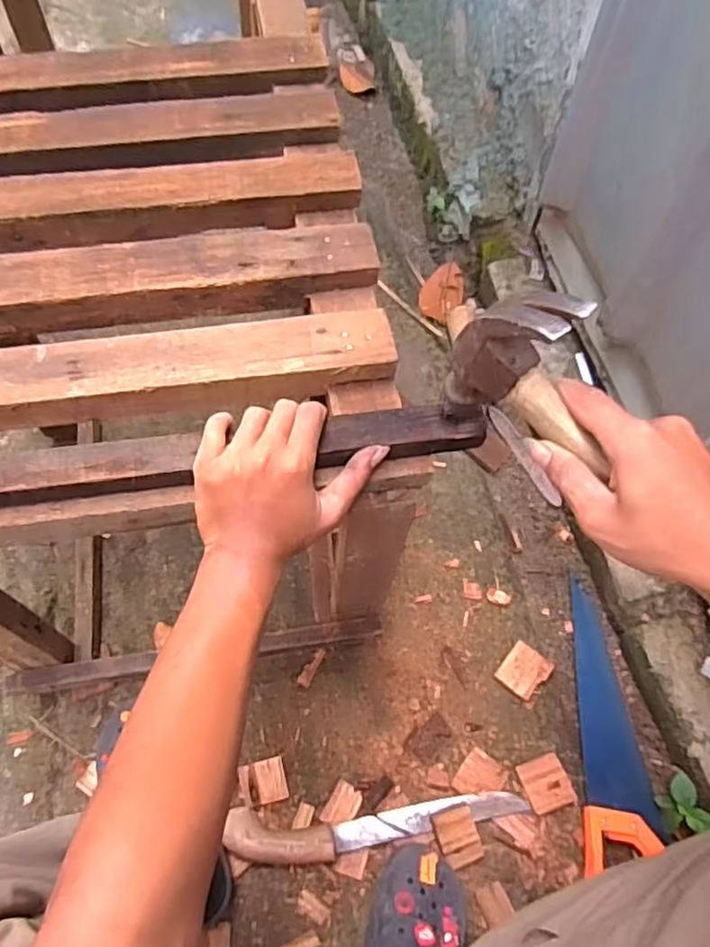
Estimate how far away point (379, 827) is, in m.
0.729
